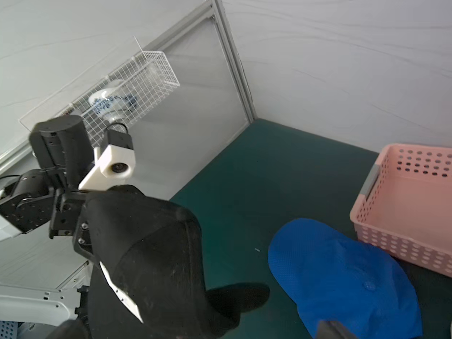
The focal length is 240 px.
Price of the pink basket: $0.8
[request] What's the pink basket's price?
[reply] $0.8
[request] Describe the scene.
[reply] A blue cap lies on a dark green surface, with a pink perforated plastic basket to its right. On the left are black and white robot parts and a large piece of black fabric, with a white wire basket behind them. Pale walls surround the work area.
[request] If I wanted my jaws lined up with the blue cap @ (343, 285), how far would I slide sideways? Answer in a sentence.
[reply] The lateral offset of the blue cap @ (343, 285) from the gripper fingertips is 237 millimetres right.
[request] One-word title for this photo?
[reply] Workspace
[request] Along the direction of approach, how far does the blue cap @ (343, 285) lie ahead of the tips? Answer in a sentence.
[reply] The forward offset of the blue cap @ (343, 285) from the gripper's fingertips along the gripper's axis is 233 millimetres.
